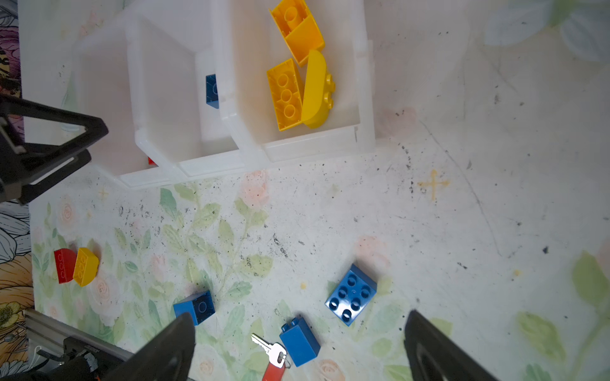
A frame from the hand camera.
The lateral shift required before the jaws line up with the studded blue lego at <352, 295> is five centimetres right.
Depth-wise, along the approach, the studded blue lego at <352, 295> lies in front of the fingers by nine centimetres.
